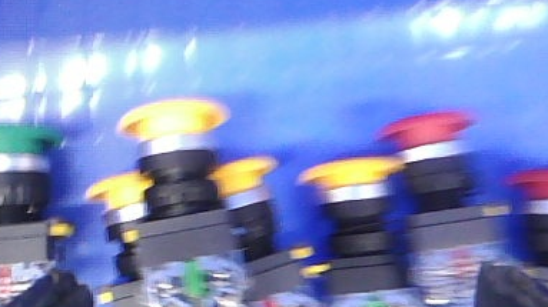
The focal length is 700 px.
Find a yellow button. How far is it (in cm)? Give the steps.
Location: (172, 116)
Edges: (117, 125), (226, 111)
Span in pixels = √((226 - 117)² + (125 - 111)²) = 110 px
True span ≈ 3.9 cm
Depth = focal length · true span / span in pixels = 700 · 3.9 / 110 = 24.8 cm
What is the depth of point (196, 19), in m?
0.312
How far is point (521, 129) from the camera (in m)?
0.301
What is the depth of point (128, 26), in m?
0.310
